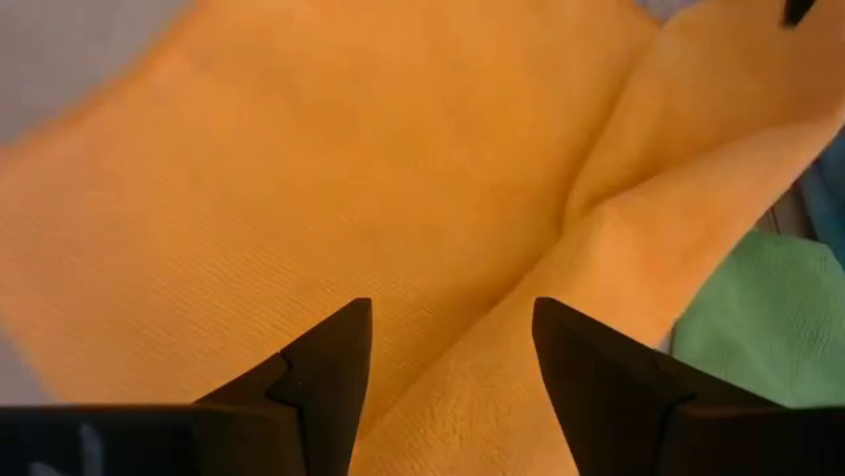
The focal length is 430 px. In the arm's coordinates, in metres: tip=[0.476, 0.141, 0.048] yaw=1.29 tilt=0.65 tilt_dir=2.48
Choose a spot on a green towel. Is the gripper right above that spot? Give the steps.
Green towel: at (761, 324)
Going straight down, the gripper lands at: (407, 322)
Error right in the image ≈ 0.163 m
Error up in the image ≈ 0.001 m
Image right, in the arm's axes = (cos(yaw), sin(yaw)) = (cos(1.29), sin(1.29)) = (0.277, 0.961)
Image up, in the arm's axes = (-sin(yaw), cos(yaw)) = (-0.961, 0.277)
Move = error right × image right + error up × image up = 0.163 × (0.277, 0.961) + 0.001 × (-0.961, 0.277) = (0.044, 0.157) m
Target = tip + move = (0.476, 0.141) + (0.044, 0.157) = (0.520, 0.298) m
Distance to move = √(0.044² + 0.157²) = 0.163 m
Lined up (within 0.02 m)? 0.163 ≥ 0.02, so no
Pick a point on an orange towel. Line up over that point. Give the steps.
Orange towel: at (453, 158)
Going straight down, the gripper lands at: (407, 322)
Error right in the image ≈ 0.018 m
Error up in the image ≈ 0.069 m
Image right, in the arm's axes = (cos(yaw), sin(yaw)) = (cos(1.29), sin(1.29)) = (0.277, 0.961)
Image up, in the arm's axes = (-sin(yaw), cos(yaw)) = (-0.961, 0.277)
Move = error right × image right + error up × image up = 0.018 × (0.277, 0.961) + 0.069 × (-0.961, 0.277) = (-0.061, 0.036) m
Target = tip + move = (0.476, 0.141) + (-0.061, 0.036) = (0.415, 0.177) m
Distance to move = √((-0.061)² + 0.036²) = 0.071 m
Lined up to begin with (within 0.02 m)? 0.071 ≥ 0.02, so no
